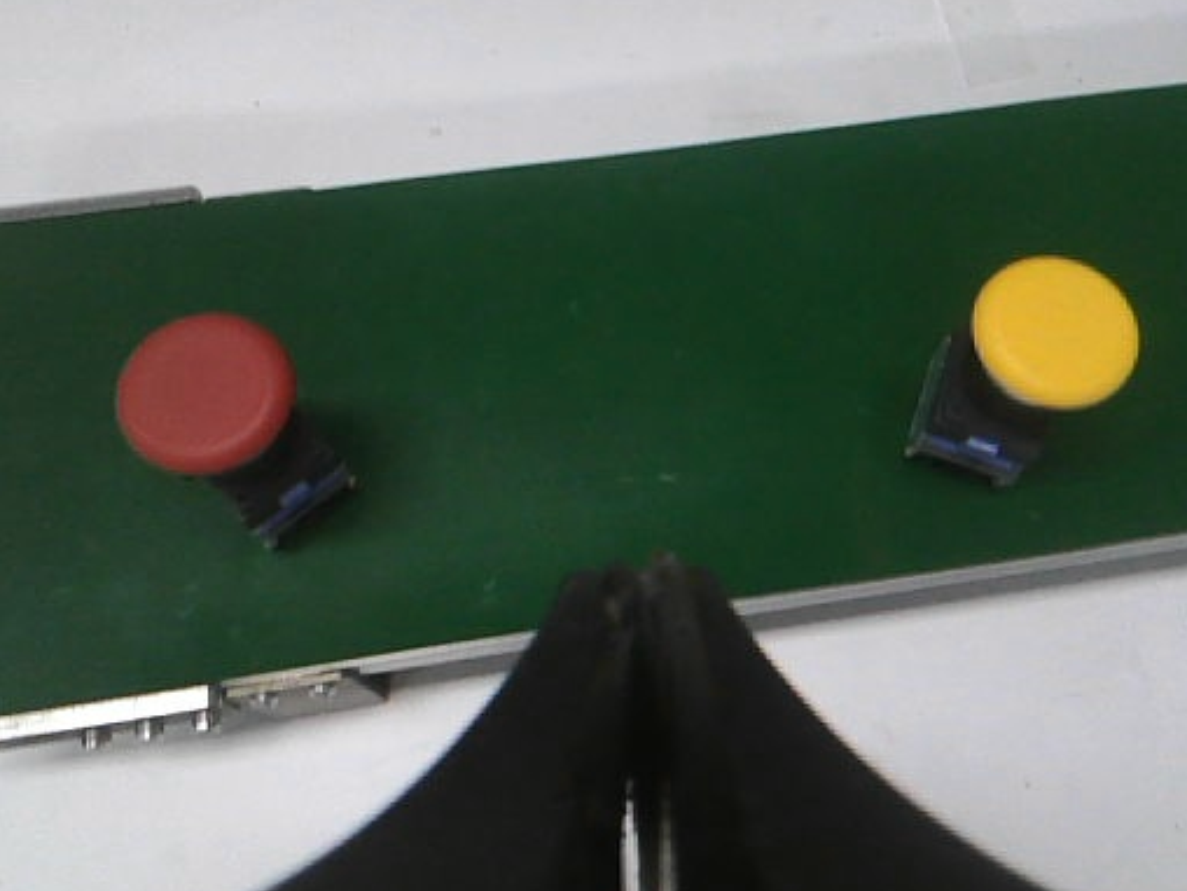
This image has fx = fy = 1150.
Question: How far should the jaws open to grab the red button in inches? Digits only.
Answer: 1.5

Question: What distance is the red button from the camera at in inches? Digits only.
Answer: 10.5

